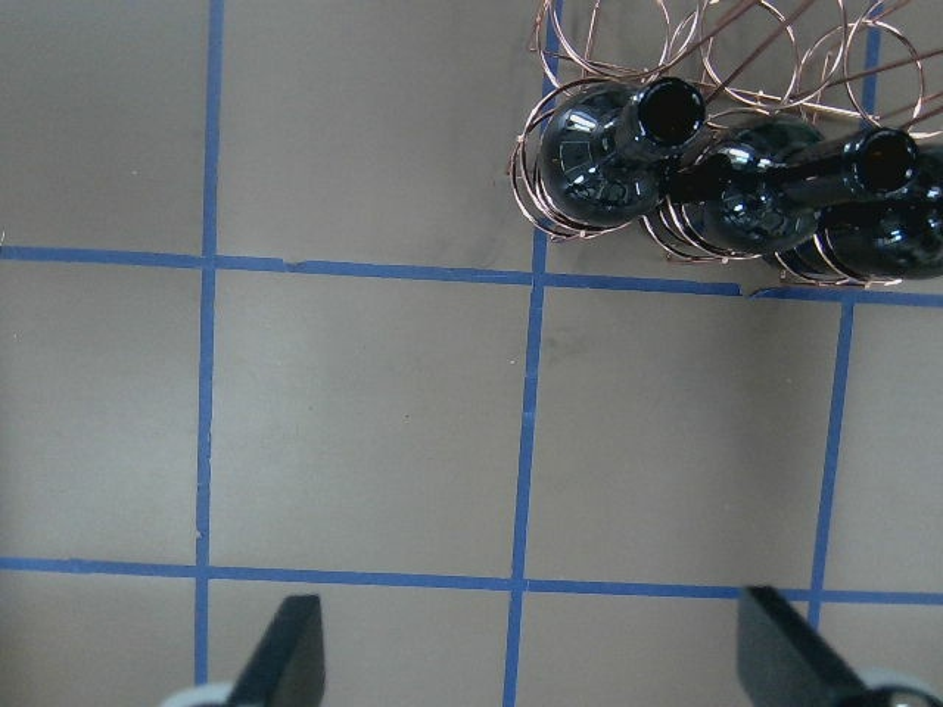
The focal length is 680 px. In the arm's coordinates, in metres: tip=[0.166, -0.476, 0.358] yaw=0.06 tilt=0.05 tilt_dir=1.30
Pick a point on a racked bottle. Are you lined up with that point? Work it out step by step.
Racked bottle: pixel (597, 184)
Going straight down, the gripper lands at: (485, 407)
Error right in the picture ≈ 0.052 m
Error up in the picture ≈ 0.132 m
Picture right, in the arm's axes = (cos(yaw), sin(yaw)) = (cos(0.06), sin(0.06)) = (0.998, 0.060)
Picture up, in the arm's axes = (-sin(yaw), cos(yaw)) = (-0.060, 0.998)
Move = error right · picture right + error up · picture up = 0.052 · (0.998, 0.060) + 0.132 · (-0.060, 0.998) = (0.044, 0.135) m
New position = tip + move = (0.166, -0.476) + (0.044, 0.135) = (0.210, -0.341) m
Length of the move = √(0.044² + 0.135²) = 0.142 m
Lined up (within 0.02 m)? 0.142 ≥ 0.02, so no
